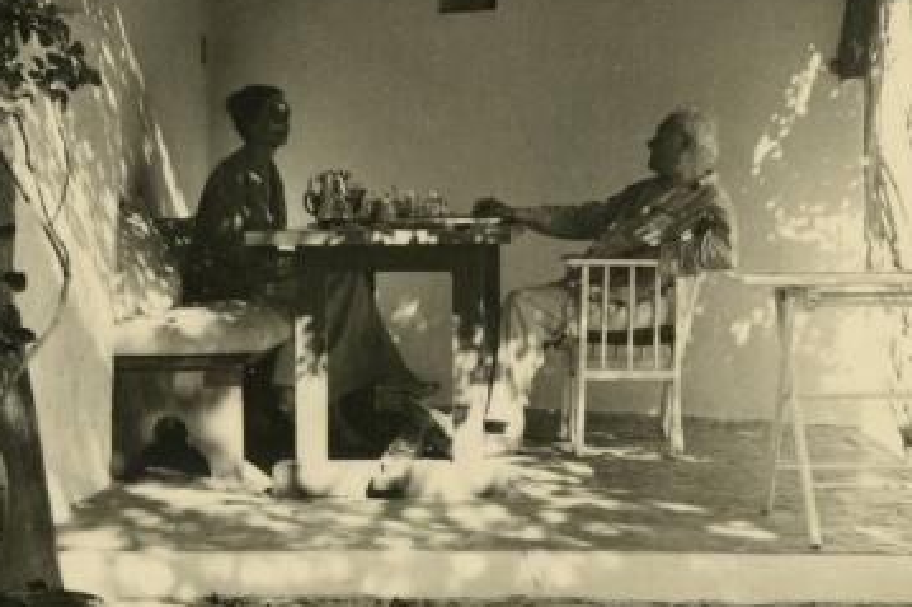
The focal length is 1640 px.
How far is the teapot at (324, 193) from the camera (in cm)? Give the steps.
Edge pixels: (327, 169), (327, 223)
Real size: about 20.5 cm
Apparent size = 223 - 169 = 54 px
Depth = focal length * real size / apparent size = 1640 * 20.5 / 54 = 622.6 cm
